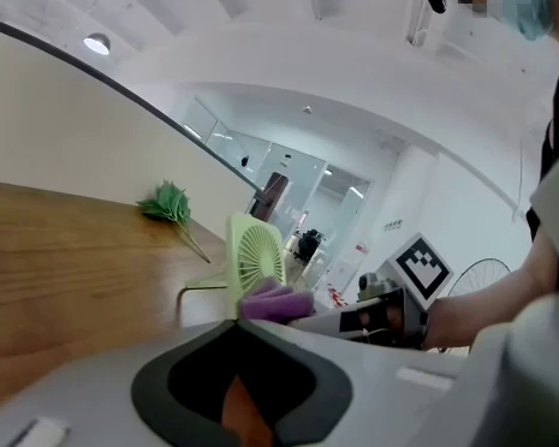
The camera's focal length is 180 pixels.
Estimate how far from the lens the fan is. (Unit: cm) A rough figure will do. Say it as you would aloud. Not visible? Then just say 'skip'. Twenty-two centimetres.
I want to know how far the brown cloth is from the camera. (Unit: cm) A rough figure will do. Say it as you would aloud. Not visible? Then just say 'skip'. skip
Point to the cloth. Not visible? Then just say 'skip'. column 275, row 304
